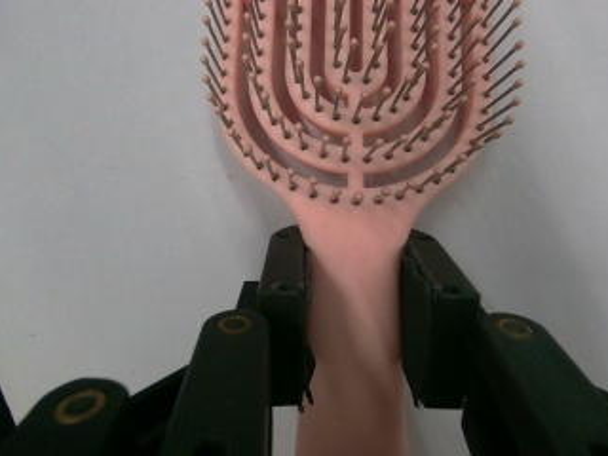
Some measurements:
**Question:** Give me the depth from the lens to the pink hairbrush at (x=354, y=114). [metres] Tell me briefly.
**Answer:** About 0.080 m from the camera.

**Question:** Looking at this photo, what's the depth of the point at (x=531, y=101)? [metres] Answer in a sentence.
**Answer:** The camera is 0.111 m from the point at (x=531, y=101).

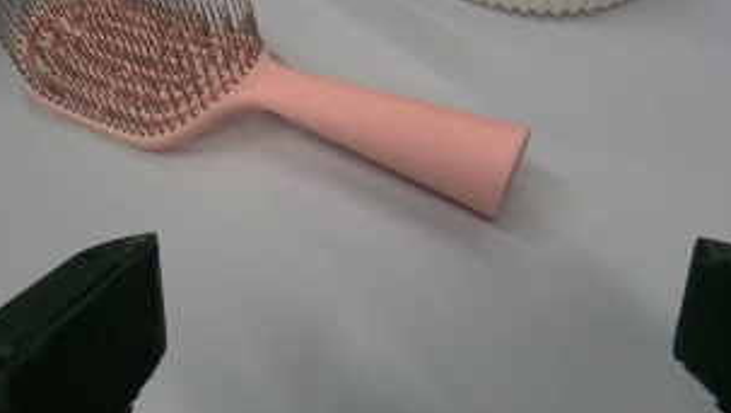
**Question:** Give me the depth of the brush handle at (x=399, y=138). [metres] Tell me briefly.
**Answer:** About 0.168 m from the camera.

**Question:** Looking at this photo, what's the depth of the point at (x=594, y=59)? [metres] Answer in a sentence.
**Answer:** The camera is 0.214 m from the point at (x=594, y=59).

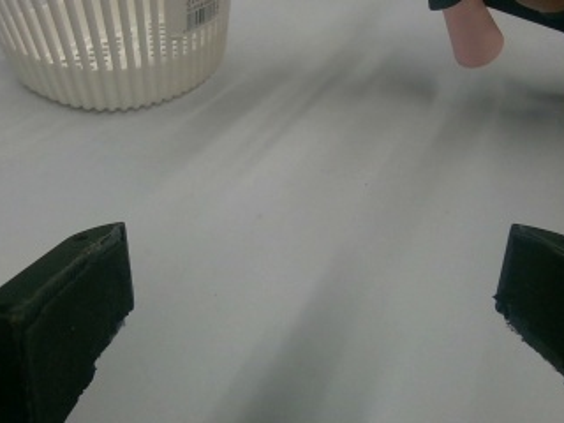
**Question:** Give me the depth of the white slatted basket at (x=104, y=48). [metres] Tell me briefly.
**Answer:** About 0.205 m from the camera.

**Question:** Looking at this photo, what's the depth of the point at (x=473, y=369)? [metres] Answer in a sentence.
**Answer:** The camera is 0.170 m from the point at (x=473, y=369).

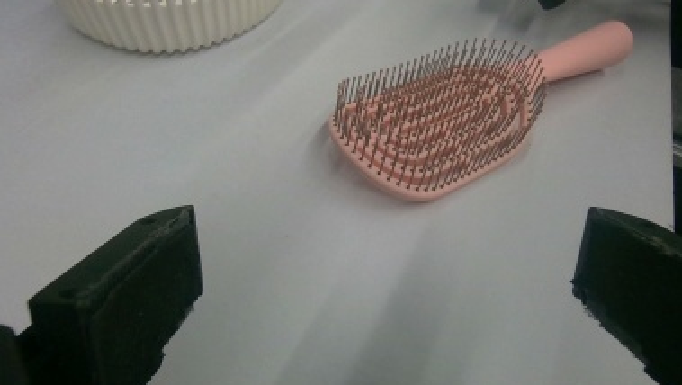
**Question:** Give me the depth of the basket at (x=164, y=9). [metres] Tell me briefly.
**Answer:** About 0.208 m from the camera.

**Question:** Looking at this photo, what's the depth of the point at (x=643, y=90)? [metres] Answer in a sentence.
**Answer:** The camera is 0.263 m from the point at (x=643, y=90).

